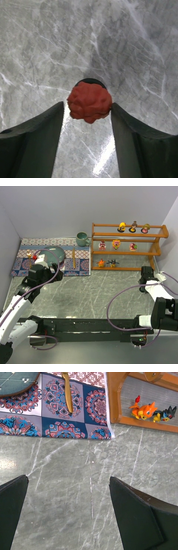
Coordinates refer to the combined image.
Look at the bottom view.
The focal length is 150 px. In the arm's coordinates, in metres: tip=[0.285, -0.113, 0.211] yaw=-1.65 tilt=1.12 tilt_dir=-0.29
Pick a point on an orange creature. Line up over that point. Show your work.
Orange creature: pixel (145, 409)
Where the gripper would land: (37, 484)
Offset right in the image: about 0.258 m
Offset up in the image: about 0.205 m
Image right, in the arm's axes = (cos(yaw), sin(yaw)) = (cos(-1.65), sin(-1.65)) = (-0.079, -0.997)
Image up, in the arm's axes = (-sin(yaw), cos(yaw)) = (0.997, -0.079)
Move = offset right * image right + offset up * image up = 0.258 * (-0.079, -0.997) + 0.205 * (0.997, -0.079) = (0.184, -0.273) m
Goal = tip + move = (0.285, -0.113) + (0.184, -0.273) = (0.469, -0.386) m
Distance to move = sqrt(0.184^2 + (-0.273)^2) = 0.329 m
Already lined up (within 0.02 m)? 0.329 >= 0.02, so no
